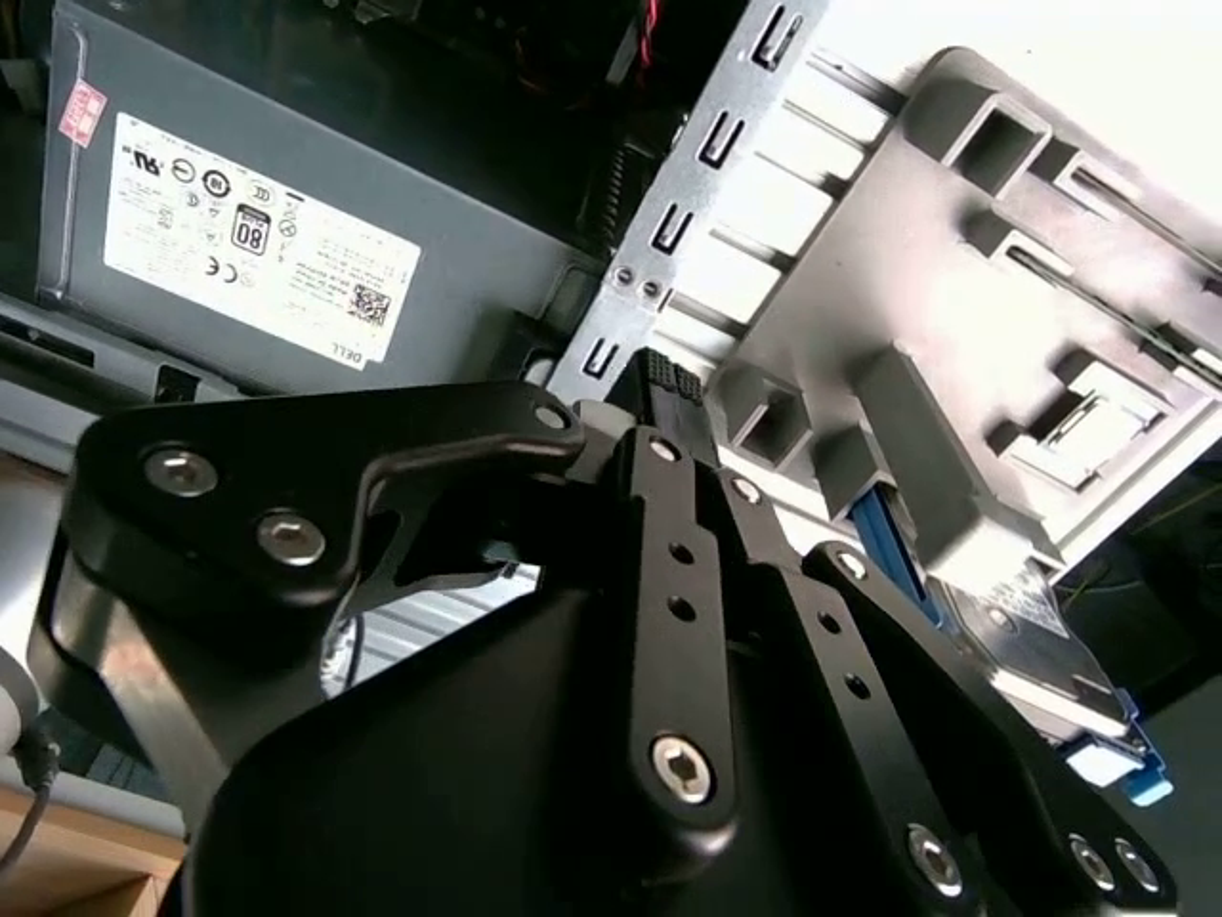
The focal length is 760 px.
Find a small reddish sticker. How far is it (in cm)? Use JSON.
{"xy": [86, 104], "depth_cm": 17.9}
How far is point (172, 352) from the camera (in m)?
0.215
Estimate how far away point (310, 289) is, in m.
0.203
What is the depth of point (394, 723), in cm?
6.4
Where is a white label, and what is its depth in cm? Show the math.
Location: (201, 228)
Edge pixels: (111, 188), (399, 309)
Apparent size = √((399 − 111)² + (309 − 188)²) = 312 px
Actual size ≈ 7.7 cm
Distance from the camera = focal length × actual size ÷ apparent size = 760 × 7.7 ÷ 312 = 18.8 cm
